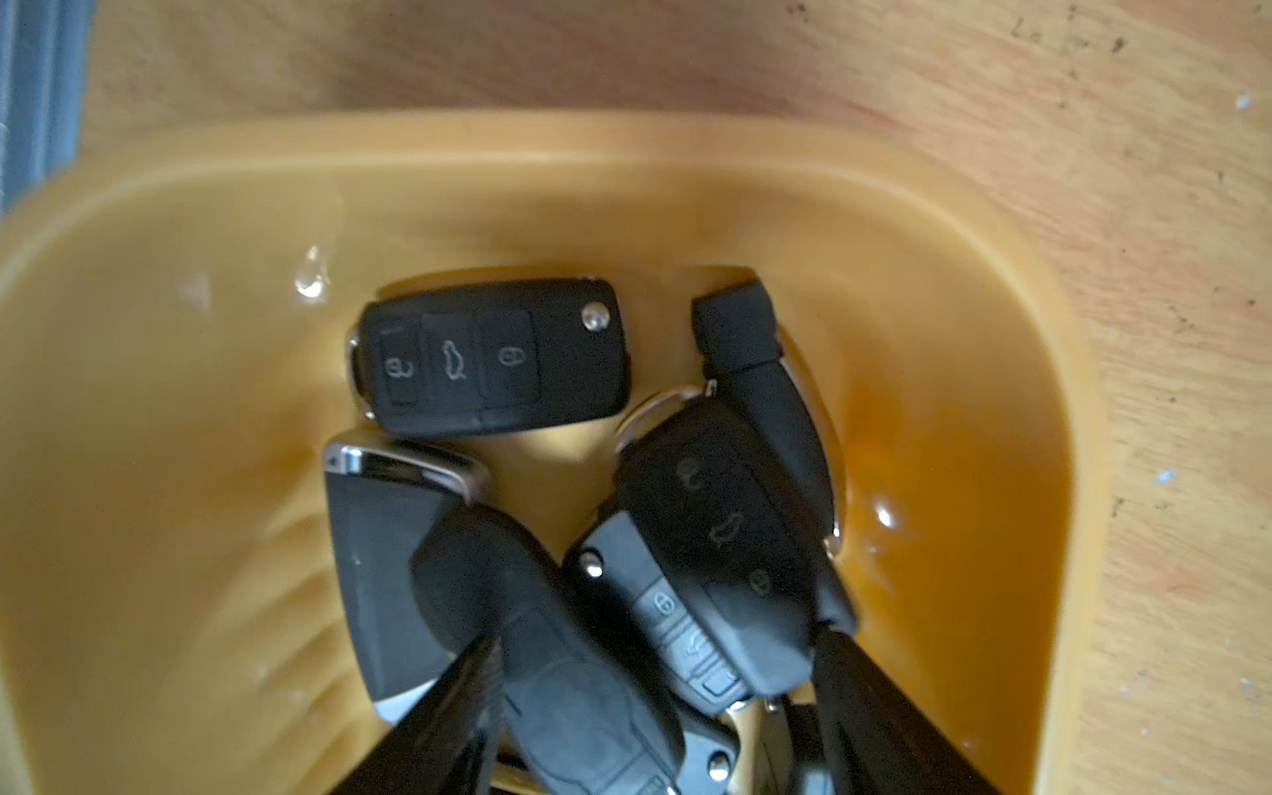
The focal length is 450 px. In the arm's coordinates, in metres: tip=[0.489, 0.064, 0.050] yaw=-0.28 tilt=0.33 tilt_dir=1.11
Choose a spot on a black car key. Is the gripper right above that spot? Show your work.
Black car key: pixel (497, 357)
Where the gripper would land: (647, 602)
Error right in the image ≈ -0.036 m
Error up in the image ≈ 0.058 m
Image right, in the arm's axes = (cos(yaw), sin(yaw)) = (cos(-0.28), sin(-0.28)) = (0.961, -0.276)
Image up, in the arm's axes = (-sin(yaw), cos(yaw)) = (0.276, 0.961)
Move = error right * image right + error up * image up = -0.036 * (0.961, -0.276) + 0.058 * (0.276, 0.961) = (-0.019, 0.066) m
Target = tip + move = (0.489, 0.064) + (-0.019, 0.066) = (0.470, 0.130) m
Length of the move = sqrt((-0.019)^2 + 0.066^2) = 0.069 m
Lined up (within 0.02 m)? 0.069 >= 0.02, so no
